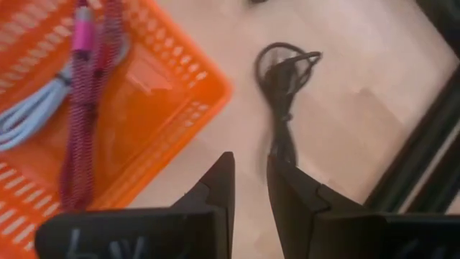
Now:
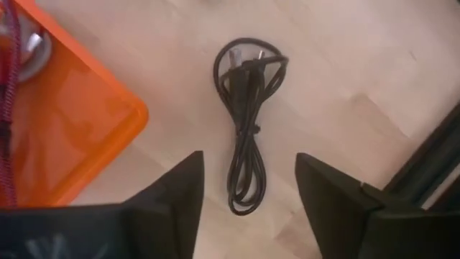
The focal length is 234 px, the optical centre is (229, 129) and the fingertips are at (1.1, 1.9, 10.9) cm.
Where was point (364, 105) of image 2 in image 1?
[368, 97]
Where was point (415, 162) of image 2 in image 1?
[410, 143]
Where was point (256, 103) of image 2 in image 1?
[290, 94]
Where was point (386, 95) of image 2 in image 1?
[383, 89]
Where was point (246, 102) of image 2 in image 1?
[283, 93]
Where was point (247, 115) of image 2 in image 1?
[284, 104]
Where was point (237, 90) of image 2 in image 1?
[278, 82]
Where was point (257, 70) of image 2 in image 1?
[293, 65]
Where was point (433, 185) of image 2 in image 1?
[425, 164]
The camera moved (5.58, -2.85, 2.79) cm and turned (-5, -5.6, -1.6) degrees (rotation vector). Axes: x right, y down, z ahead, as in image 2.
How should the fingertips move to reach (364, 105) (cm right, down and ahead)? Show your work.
In image 1: (368, 97)
Lens distortion: small
Without the rotation = (368, 97) rotated by (5, 5.6, 1.6) degrees = (405, 78)
Parallax in x = 405 - 364 = 41 px
Pixels from centre = 405 - 229 = 176 px
Depth = (focal length * move right - pixels from centre * move ahead) / parallax = (234 * 5.58 - 176 * 2.79) / 41 = (1305.72 - 491.04) / 41 = 814.68 / 41 = 19.9 cm
Right of the camera = (x - centre x) * depth / focal length = (364 - 229) * 19.9 / 234 = 11.5 cm
Down from the camera = (y - centre y) * depth / focal length = (105 - 129) * 19.9 / 234 = -2.0 cm
From the fingertips = (right, down, depth) - fingertips = (11.5, -2.0, 19.9) - (1.1, 1.9, 10.9) = (10.4, -3.9, 9.0) cm
If I closed now, would that point be between the fingertips? no
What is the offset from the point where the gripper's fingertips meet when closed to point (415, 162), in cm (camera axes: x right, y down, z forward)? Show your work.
In image 1: (410, 143)
Lens distortion: small
Without the rotation = (410, 143) rotated by (5, 5.6, 1.6) degrees = (449, 129)
Parallax in x = 449 - 415 = 34 px
Pixels from centre = 449 - 229 = 220 px
Depth = (focal length * move right - pixels from centre * move ahead) / parallax = (234 * 5.58 - 220 * 2.79) / 34 = (1305.72 - 613.8) / 34 = 691.92 / 34 = 20.4 cm
Right of the camera ≈ 16.4 cm
Down from the camera ≈ 2.9 cm
From the fingertips = (right, down, depth) - fingertips = (16.4, 2.9, 20.4) - (1.1, 1.9, 10.9) = (15.3, 1.0, 9.5) cm
If I closed now, would that point be between the fingertips? no
